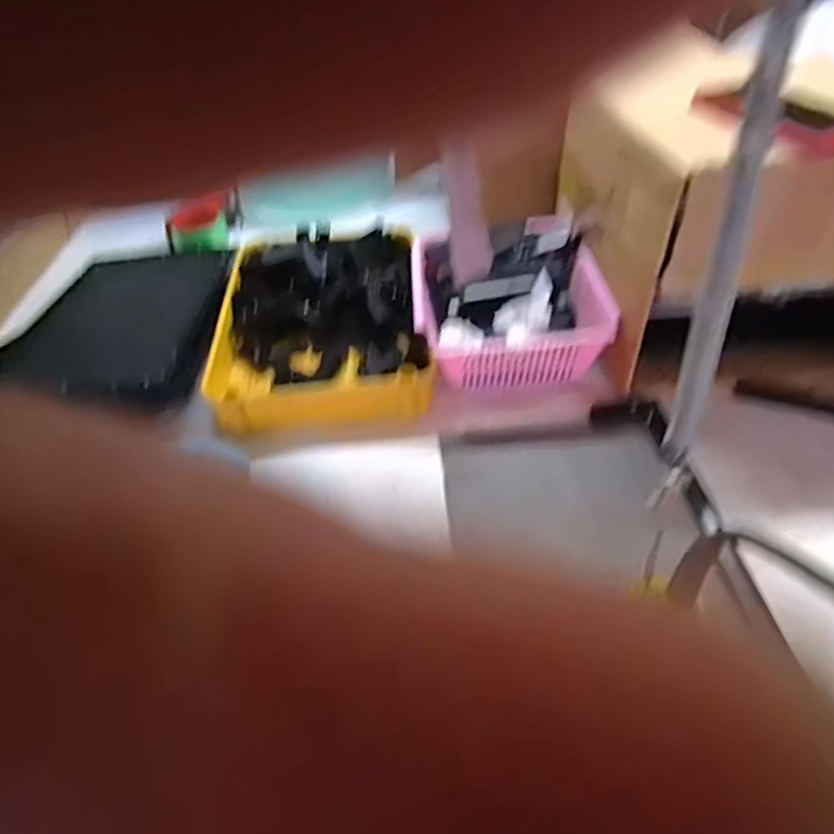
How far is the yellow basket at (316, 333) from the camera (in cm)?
81.5
